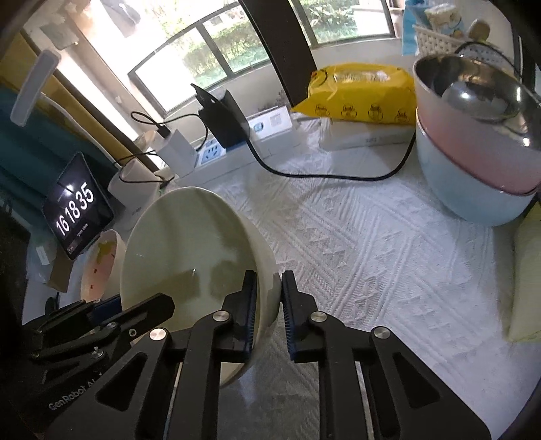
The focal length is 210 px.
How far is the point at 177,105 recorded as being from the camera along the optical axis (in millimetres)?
1610

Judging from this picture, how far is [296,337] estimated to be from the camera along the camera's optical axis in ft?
0.23

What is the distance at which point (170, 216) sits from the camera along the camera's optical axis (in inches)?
5.31

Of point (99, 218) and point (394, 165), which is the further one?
point (99, 218)

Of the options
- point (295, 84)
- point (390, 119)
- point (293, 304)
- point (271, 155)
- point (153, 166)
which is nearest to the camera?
point (293, 304)

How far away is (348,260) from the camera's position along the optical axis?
0.15 meters

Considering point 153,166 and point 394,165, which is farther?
point 153,166

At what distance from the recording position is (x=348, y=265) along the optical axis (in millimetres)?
147

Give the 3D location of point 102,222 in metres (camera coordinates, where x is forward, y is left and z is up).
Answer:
(0.338, 0.348, -0.002)

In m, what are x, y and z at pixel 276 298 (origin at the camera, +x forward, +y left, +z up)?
(0.097, -0.004, -0.038)

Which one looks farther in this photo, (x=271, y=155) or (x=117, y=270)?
(x=271, y=155)

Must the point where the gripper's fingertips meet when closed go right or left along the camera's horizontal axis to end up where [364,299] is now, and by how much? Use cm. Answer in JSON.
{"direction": "right", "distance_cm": 6.7}

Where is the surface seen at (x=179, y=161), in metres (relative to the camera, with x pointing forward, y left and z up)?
(0.253, 0.118, 0.079)

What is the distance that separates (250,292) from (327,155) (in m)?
0.18

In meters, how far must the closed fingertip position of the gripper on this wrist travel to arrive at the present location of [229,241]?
0.04

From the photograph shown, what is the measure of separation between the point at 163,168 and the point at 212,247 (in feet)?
0.93

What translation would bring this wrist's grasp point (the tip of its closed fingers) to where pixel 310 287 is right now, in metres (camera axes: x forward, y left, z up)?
(0.021, -0.031, -0.014)

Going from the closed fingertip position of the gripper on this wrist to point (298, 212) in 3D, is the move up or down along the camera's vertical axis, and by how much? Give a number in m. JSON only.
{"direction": "up", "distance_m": 0.045}

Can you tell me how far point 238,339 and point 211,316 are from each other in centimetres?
1.6

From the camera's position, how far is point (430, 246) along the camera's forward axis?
4.77 inches

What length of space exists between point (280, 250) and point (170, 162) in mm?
190

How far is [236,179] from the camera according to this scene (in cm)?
25.4

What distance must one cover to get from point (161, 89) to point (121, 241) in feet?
6.25

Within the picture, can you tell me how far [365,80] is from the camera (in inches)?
6.27

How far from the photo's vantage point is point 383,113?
6.46 inches

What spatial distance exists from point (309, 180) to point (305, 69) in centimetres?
23.2

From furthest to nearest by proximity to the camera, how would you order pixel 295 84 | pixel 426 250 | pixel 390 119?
pixel 295 84 → pixel 390 119 → pixel 426 250
